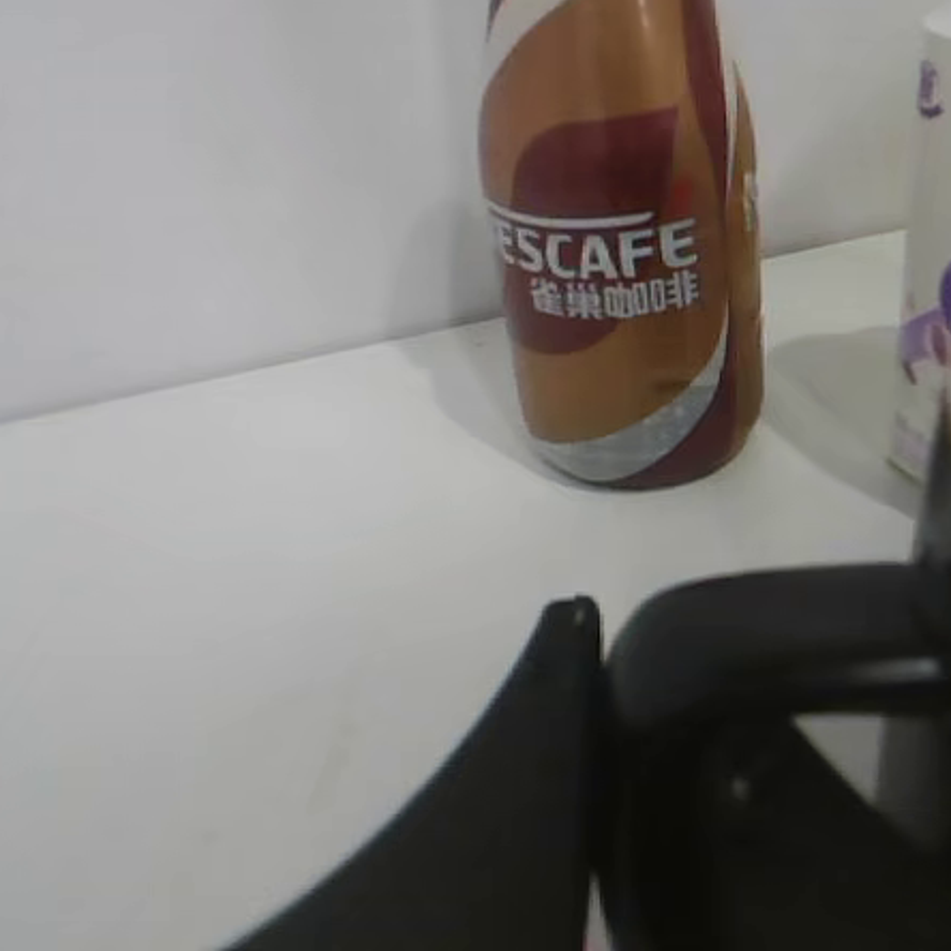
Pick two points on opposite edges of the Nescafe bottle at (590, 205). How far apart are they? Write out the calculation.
Actual size ≈ 5.3 cm
Edge pixels: (488, 211), (753, 197)
Size in the image = √((753 - 488)² + (211 - 197)²) = 265 px
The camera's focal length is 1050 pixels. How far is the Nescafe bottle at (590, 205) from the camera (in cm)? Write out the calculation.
Distance = focal length · actual size / size in the image = 1050 · 5.3 / 265 = 21.0 cm
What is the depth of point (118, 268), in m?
0.27
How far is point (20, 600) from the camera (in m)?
0.22
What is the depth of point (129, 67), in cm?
25.0
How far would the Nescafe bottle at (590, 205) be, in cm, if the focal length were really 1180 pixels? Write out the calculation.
Distance = focal length · actual size / size in the image = 1180 · 5.3 / 265 = 23.6 cm
